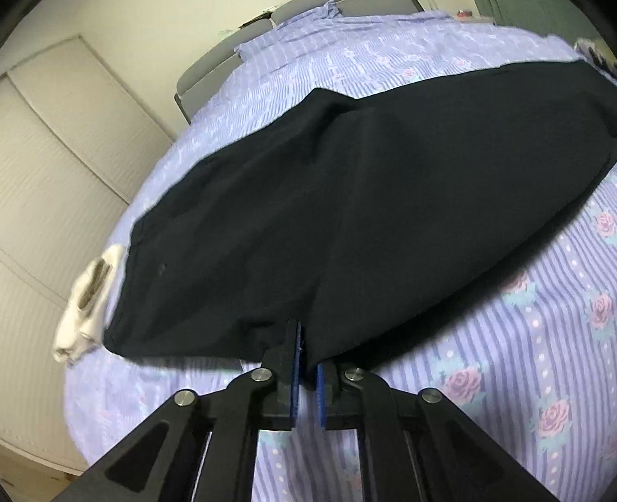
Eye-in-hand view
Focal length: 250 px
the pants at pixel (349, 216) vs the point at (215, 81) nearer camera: the pants at pixel (349, 216)
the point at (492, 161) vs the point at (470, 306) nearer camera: the point at (470, 306)
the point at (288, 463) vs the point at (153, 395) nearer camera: the point at (288, 463)
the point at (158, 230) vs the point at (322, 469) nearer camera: the point at (322, 469)
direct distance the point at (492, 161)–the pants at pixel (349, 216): 11.4 cm
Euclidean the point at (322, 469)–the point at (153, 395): 18.5 cm
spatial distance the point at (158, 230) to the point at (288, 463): 34.2 cm
